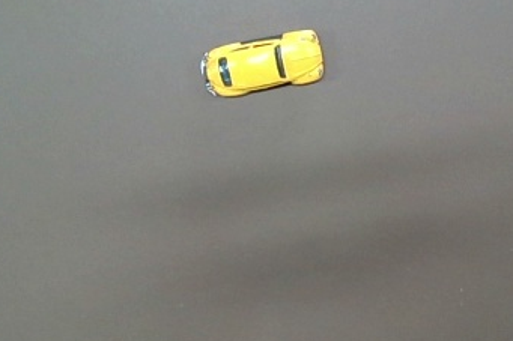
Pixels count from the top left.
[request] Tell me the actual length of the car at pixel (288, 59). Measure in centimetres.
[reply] I make the car at pixel (288, 59) about 11.1 cm.
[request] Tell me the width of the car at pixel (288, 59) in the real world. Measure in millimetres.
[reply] Maybe 45 mm.
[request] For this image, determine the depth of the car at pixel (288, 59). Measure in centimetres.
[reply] Its depth is about 51.7 cm.
